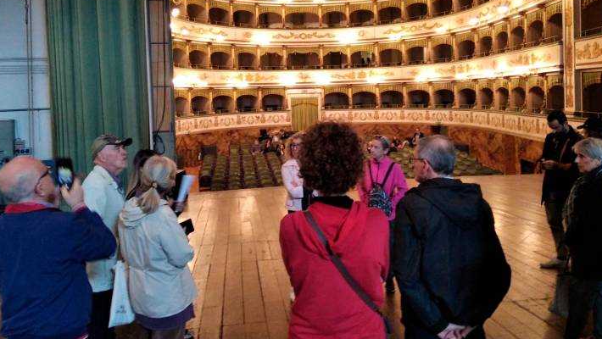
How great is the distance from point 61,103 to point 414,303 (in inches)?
169

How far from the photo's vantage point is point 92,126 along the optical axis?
18.6 ft

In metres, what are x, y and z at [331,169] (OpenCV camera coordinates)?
(0.12, 0.00, 2.17)

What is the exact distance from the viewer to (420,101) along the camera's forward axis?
31802mm

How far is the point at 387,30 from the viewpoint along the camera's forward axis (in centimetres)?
3056

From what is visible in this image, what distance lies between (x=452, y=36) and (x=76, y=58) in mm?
24627

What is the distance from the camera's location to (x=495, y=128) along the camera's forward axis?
2274cm

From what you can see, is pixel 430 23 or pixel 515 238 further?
pixel 430 23

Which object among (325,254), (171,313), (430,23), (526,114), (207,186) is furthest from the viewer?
(430,23)

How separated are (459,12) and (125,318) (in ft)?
86.1

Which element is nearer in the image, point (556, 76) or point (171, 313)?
point (171, 313)

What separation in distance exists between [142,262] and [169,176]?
47 centimetres

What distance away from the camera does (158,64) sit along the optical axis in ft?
24.0

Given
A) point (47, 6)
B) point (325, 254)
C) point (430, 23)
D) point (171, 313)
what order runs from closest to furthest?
point (325, 254) → point (171, 313) → point (47, 6) → point (430, 23)

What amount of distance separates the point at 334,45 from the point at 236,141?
7.83 m

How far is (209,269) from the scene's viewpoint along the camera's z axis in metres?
6.14

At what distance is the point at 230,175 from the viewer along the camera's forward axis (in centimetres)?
1783

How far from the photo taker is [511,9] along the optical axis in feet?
70.8

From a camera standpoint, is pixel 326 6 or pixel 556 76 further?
pixel 326 6

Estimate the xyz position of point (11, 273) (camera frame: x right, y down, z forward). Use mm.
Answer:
(-1221, 438, 2373)

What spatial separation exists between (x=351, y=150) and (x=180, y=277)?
1361 millimetres

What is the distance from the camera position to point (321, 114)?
1258 inches

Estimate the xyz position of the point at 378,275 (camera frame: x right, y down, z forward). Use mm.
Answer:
(296, 402, 2151)
